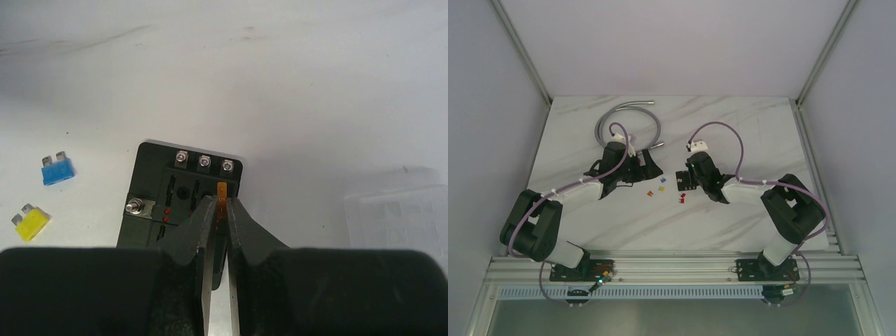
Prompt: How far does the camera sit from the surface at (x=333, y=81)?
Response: Roughly 0.190m.

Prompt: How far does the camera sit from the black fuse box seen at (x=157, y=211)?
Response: Roughly 0.168m.

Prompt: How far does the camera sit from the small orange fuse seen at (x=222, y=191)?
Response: Roughly 0.154m.

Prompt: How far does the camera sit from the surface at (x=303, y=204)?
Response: Roughly 0.183m.

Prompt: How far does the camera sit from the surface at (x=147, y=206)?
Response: Roughly 0.178m.

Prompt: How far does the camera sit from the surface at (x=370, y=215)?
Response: Roughly 0.183m.

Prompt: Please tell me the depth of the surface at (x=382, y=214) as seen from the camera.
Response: Roughly 0.183m.

